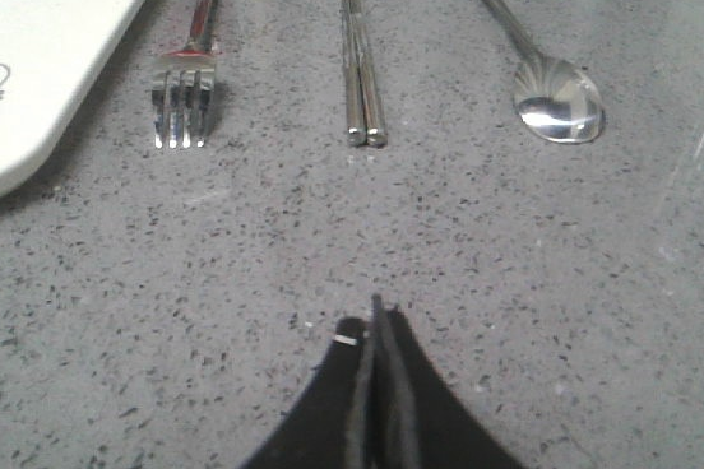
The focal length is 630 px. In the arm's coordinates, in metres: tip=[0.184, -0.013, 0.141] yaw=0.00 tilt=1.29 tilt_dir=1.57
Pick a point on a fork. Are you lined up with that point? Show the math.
Fork: pixel (190, 68)
Spot straight below the gripper: (379, 465)
Offset right in the picture ≈ -0.071 m
Offset up in the picture ≈ 0.154 m
Picture right, in the arm's axes = (cos(yaw), sin(yaw)) = (cos(0.00), sin(0.00)) = (1.000, 0.000)
Picture up, in the arm's axes = (-sin(yaw), cos(yaw)) = (0.000, 1.000)
Move = offset right × picture right + offset up × picture up = -0.071 × (1.000, 0.000) + 0.154 × (0.000, 1.000) = (-0.071, 0.154) m
Target = tip + move = (0.184, -0.013) + (-0.071, 0.154) = (0.113, 0.141) m
Length of the move = √((-0.071)² + 0.154²) = 0.170 m
Lined up (within 0.02 m)? 0.170 ≥ 0.02, so no
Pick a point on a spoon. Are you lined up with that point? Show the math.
Spoon: pixel (549, 92)
Spot straight below the gripper: (379, 465)
Offset right in the picture ≈ 0.077 m
Offset up in the picture ≈ 0.169 m
Picture right, in the arm's axes = (cos(yaw), sin(yaw)) = (cos(0.00), sin(0.00)) = (1.000, 0.000)
Picture up, in the arm's axes = (-sin(yaw), cos(yaw)) = (0.000, 1.000)
Move = offset right × picture right + offset up × picture up = 0.077 × (1.000, 0.000) + 0.169 × (0.000, 1.000) = (0.077, 0.169) m
Target = tip + move = (0.184, -0.013) + (0.077, 0.169) = (0.261, 0.156) m
Length of the move = √(0.077² + 0.169²) = 0.186 m
Lined up (within 0.02 m)? 0.186 ≥ 0.02, so no
